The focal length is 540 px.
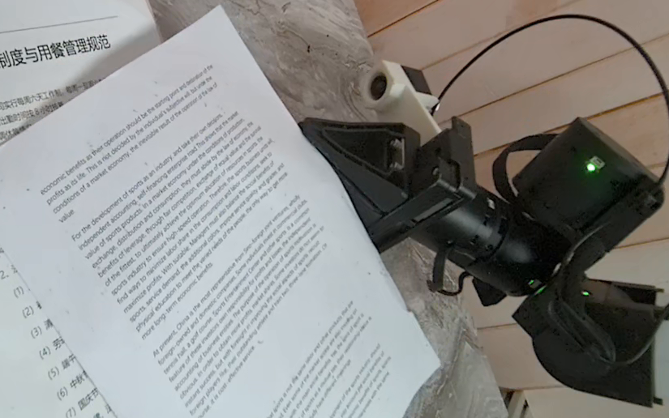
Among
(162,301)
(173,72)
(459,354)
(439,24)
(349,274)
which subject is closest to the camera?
(162,301)

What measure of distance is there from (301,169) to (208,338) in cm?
15.7

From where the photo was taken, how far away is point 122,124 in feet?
1.00

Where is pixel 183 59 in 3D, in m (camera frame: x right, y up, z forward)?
(-0.107, 0.098, 0.365)

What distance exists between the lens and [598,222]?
42.0 centimetres

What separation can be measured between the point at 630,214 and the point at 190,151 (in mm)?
282

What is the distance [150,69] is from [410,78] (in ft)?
0.72

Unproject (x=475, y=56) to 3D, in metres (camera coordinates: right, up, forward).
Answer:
(0.161, 0.177, 0.727)

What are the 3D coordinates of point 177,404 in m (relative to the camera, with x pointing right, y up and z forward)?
(-0.088, -0.101, 0.299)

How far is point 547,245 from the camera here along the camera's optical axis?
44.2 centimetres

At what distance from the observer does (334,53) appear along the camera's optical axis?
60.7cm

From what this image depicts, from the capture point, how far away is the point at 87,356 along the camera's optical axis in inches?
10.02

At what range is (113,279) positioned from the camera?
27.8cm

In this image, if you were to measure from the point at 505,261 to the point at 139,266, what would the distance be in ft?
0.86

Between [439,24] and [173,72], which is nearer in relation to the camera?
[173,72]

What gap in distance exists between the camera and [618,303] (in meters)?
0.42

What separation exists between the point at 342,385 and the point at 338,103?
10.61 inches

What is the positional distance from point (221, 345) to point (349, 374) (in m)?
0.13

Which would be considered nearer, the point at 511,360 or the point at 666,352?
the point at 666,352

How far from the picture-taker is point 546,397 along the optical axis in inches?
31.36

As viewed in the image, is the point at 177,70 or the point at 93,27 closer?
the point at 93,27

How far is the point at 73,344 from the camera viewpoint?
24.9 centimetres

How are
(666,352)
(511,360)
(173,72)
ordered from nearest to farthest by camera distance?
(173,72) → (666,352) → (511,360)
